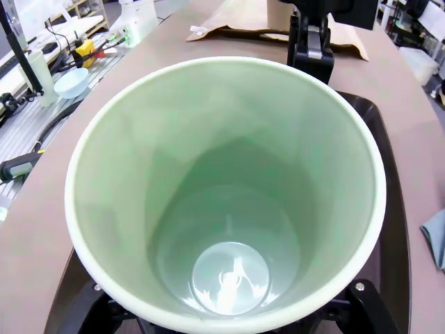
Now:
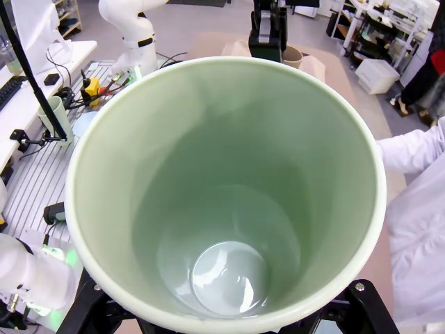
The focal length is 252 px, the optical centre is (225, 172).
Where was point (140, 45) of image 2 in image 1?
[134, 0]
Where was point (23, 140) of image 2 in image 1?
[7, 102]
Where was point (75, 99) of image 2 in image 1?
[67, 62]
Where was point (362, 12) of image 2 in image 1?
[394, 0]
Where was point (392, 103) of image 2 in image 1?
[433, 96]
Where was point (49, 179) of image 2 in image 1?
[22, 138]
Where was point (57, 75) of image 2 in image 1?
[55, 43]
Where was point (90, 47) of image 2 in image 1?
[95, 21]
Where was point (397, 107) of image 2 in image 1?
[438, 100]
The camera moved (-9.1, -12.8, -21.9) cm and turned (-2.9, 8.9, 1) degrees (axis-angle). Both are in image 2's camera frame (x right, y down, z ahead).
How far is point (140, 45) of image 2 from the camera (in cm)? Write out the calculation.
Same point in image 1: (134, 0)
Lens distortion: too large to triangulate
Estimated depth ≈ 76.9 cm
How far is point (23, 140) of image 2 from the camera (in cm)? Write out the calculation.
Same point in image 1: (7, 102)
Lens distortion: too large to triangulate
Estimated depth ≈ 66.2 cm
